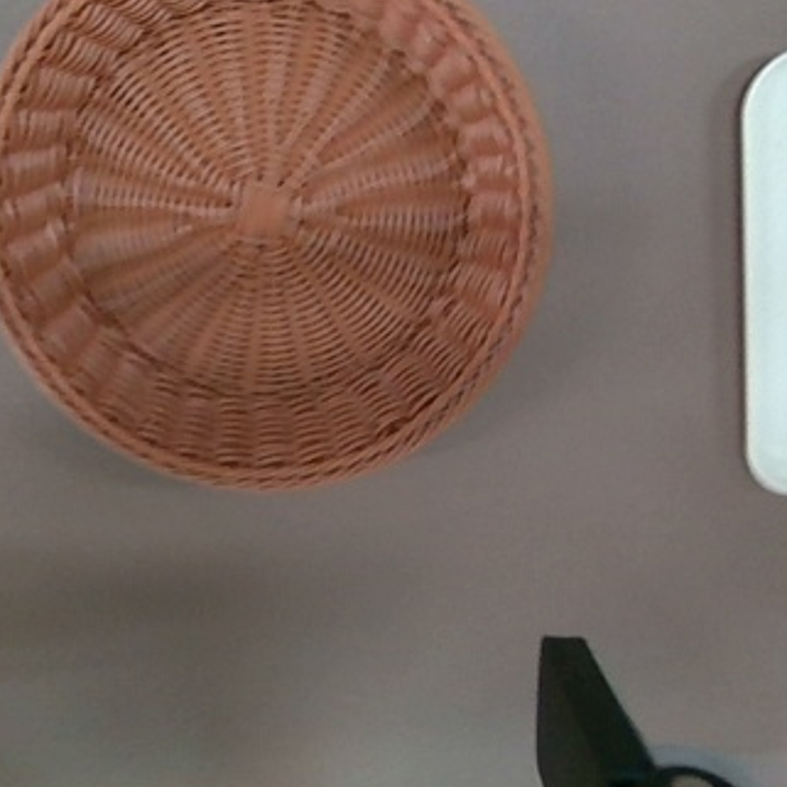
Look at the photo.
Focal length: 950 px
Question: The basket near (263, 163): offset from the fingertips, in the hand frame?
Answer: 2.6 cm to the left, 9.1 cm up and 37.0 cm forward

